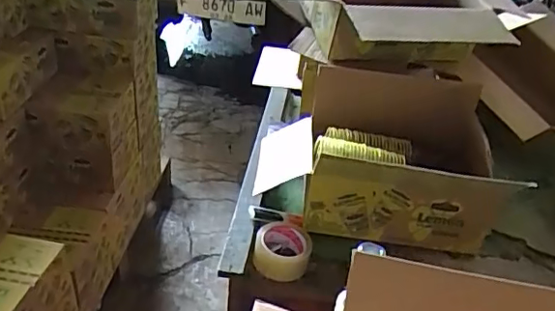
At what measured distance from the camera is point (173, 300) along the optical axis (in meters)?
1.749

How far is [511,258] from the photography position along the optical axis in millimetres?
1019

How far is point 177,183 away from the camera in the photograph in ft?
7.579

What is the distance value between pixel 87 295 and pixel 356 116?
2.939 ft

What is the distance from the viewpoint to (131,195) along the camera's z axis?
1.669 meters

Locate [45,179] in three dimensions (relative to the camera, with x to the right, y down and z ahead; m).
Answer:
(-0.653, 0.067, 1.517)

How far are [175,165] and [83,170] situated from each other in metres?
0.850

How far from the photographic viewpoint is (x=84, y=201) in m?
1.540

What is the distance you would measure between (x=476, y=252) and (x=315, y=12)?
0.574 m

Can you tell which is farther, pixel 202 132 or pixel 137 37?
pixel 202 132

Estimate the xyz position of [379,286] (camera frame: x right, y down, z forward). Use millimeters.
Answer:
(135, 173, 711)

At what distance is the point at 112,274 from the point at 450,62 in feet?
3.669

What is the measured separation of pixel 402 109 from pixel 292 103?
1.142 feet

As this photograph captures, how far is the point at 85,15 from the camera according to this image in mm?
1439

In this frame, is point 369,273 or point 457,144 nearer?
point 369,273

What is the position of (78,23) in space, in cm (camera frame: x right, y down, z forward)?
(-53.4, -35.5, 144.7)

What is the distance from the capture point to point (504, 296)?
0.678 meters

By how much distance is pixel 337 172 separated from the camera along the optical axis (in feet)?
2.915

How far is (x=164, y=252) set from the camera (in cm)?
194.2

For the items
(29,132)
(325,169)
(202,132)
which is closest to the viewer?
(325,169)

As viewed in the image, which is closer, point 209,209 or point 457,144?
point 457,144

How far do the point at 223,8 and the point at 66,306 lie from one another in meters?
1.511

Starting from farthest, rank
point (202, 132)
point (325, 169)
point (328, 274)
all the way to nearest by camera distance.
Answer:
point (202, 132), point (328, 274), point (325, 169)
